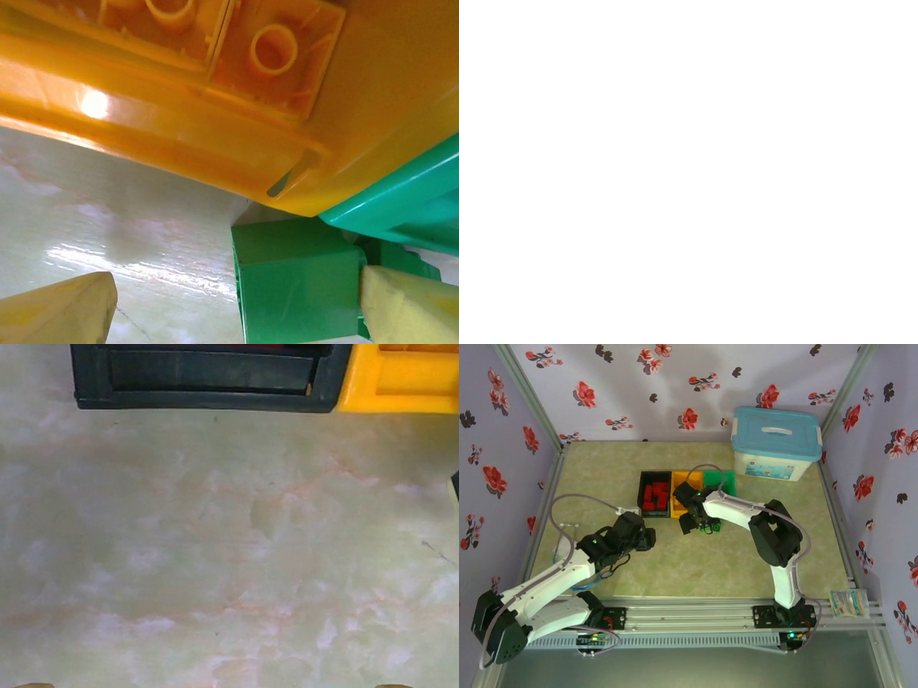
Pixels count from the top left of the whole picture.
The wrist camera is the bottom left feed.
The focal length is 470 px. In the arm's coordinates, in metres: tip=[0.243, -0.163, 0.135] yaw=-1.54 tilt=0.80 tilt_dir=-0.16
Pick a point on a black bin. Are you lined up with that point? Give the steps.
Black bin: pixel (196, 373)
Where the gripper would land if lowered straight down: (160, 669)
Error right in the image ≈ 0.007 m
Error up in the image ≈ 0.126 m
Image right, in the arm's axes = (cos(yaw), sin(yaw)) = (cos(-1.54), sin(-1.54)) = (0.031, -1.000)
Image up, in the arm's axes = (-sin(yaw), cos(yaw)) = (1.000, 0.031)
Move = error right · image right + error up · image up = 0.007 · (0.031, -1.000) + 0.126 · (1.000, 0.031) = (0.126, -0.003) m
Goal = tip + move = (0.243, -0.163) + (0.126, -0.003) = (0.369, -0.166) m
Distance to move = √(0.126² + (-0.003)²) = 0.126 m
Lined up (within 0.02 m)? 0.126 ≥ 0.02, so no
